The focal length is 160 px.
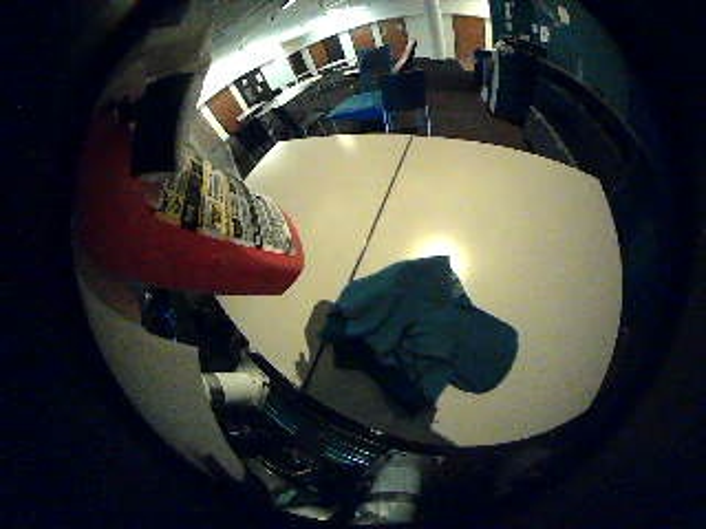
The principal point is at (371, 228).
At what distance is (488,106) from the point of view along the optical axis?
2.238 metres

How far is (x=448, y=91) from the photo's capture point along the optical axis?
2933mm

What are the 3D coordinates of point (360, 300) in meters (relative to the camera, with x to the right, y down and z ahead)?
(-0.019, 0.132, 0.270)

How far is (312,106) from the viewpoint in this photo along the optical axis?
126.20 inches

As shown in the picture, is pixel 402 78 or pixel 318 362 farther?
pixel 402 78

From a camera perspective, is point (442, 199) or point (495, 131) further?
point (495, 131)

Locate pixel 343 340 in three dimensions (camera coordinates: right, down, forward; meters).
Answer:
(-0.050, 0.203, 0.249)

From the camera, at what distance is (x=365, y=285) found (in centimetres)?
28.7

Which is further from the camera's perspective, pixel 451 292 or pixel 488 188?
pixel 488 188

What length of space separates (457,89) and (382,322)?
4687 mm

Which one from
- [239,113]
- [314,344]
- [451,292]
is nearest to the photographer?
[451,292]

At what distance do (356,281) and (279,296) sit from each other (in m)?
0.243

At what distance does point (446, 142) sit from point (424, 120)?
188.1 cm

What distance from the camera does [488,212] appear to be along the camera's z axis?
1.209 feet

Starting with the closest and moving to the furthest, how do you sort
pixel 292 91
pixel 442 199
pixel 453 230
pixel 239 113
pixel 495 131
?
pixel 453 230, pixel 442 199, pixel 495 131, pixel 292 91, pixel 239 113

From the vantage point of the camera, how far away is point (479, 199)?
395 mm

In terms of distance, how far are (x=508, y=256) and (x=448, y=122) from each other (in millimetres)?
2601

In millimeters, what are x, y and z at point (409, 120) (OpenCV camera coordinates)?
(551, -1524, 2187)

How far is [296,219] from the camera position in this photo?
515 mm

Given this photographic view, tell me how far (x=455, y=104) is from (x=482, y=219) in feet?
10.813

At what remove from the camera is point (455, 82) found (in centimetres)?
284.8

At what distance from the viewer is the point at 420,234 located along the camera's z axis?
1.269 ft

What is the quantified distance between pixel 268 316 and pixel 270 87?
19.897 ft
